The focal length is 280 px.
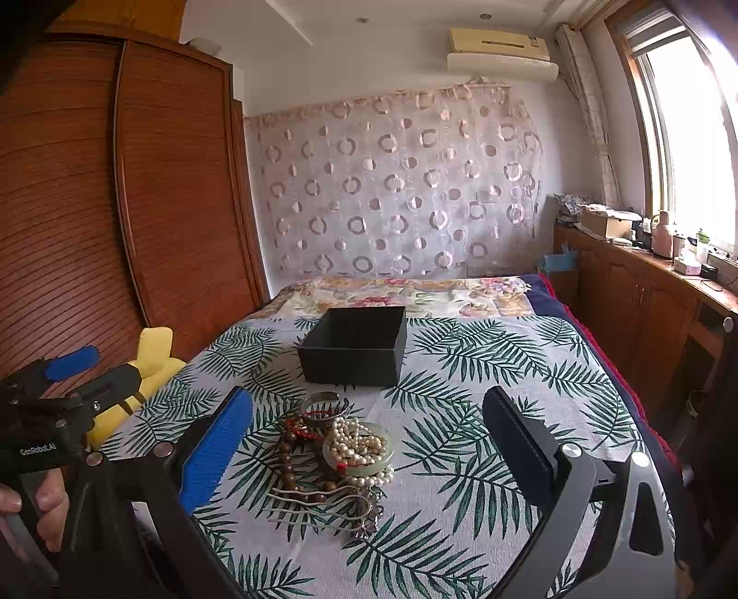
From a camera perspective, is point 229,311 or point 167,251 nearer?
point 167,251

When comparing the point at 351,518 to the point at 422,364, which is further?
the point at 422,364

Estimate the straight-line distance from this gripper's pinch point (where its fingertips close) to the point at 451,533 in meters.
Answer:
0.157

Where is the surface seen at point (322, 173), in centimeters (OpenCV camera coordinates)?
(-35.8, -108.5, 205.3)

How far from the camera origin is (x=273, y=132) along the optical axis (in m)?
1.961

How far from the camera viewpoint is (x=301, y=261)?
238.7 cm

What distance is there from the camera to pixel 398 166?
193.4 centimetres

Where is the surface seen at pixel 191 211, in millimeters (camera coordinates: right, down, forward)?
(-754, -423, 991)

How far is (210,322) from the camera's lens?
1.136 metres

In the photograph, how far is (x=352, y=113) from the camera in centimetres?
181.7

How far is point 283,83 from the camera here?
5.808 feet

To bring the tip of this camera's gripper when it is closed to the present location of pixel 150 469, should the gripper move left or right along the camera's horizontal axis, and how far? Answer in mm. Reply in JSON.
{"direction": "left", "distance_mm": 62}

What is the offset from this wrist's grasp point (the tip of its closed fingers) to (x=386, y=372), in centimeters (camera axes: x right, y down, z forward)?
(2.1, 3.9, 21.1)

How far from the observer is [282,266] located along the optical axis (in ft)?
7.990

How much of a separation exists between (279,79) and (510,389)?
2710 millimetres

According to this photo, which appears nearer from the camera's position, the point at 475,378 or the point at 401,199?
the point at 475,378

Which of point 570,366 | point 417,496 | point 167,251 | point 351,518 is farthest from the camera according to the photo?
point 167,251

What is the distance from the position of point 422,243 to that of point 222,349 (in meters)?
1.895

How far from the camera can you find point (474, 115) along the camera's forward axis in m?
1.644

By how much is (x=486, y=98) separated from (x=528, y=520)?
2.390m

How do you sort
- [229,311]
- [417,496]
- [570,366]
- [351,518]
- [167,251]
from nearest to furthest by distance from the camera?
[351,518], [417,496], [570,366], [167,251], [229,311]

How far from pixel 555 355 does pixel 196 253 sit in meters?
1.270

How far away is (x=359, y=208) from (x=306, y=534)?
218.0cm

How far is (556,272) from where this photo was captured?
1.545m

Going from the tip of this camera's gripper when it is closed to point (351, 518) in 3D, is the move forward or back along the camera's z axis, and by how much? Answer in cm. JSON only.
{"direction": "forward", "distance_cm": 5.2}

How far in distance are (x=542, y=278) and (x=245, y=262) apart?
1.614m

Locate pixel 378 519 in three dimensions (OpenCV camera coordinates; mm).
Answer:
(9, 173, 188)
